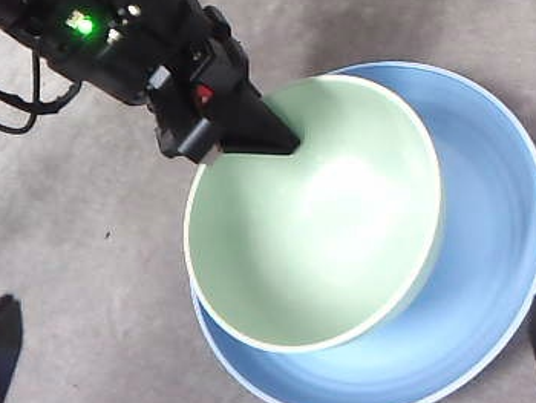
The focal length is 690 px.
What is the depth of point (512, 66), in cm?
38.9
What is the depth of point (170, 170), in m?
0.468
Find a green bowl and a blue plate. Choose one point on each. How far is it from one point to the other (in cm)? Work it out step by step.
Green bowl: at (313, 244), depth ≈ 38.0 cm
Blue plate: at (428, 351), depth ≈ 33.3 cm
Offset across the image ≈ 6.9 cm
Depth offset = 38.0 - 33.3 = 4.7 cm
Straight-line distance = sqrt(offset across the image^2 + depth offset^2) = sqrt(6.9^2 + 4.7^2) = 8.3 cm
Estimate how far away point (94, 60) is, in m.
0.303
